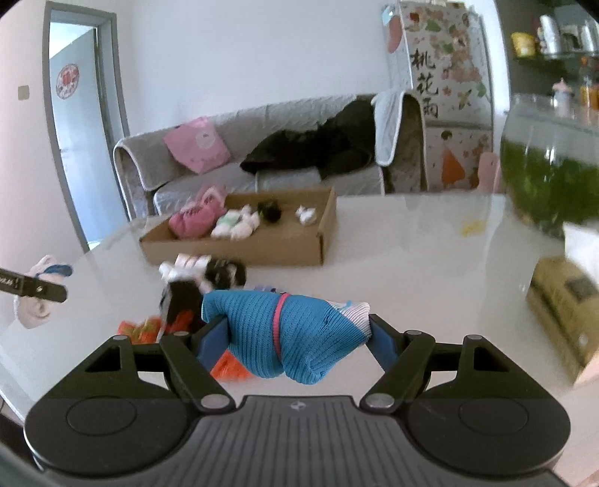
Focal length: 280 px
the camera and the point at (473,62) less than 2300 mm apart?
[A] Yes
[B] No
[A]
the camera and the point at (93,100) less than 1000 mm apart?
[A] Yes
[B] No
[B]
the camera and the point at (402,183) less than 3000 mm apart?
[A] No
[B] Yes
[B]
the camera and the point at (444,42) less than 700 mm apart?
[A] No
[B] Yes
[A]
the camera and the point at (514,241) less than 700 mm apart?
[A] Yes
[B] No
[A]
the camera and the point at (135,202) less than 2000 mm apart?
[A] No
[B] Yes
[B]
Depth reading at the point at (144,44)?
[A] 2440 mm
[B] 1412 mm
[B]
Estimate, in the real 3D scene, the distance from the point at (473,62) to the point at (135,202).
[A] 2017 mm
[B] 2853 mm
[A]
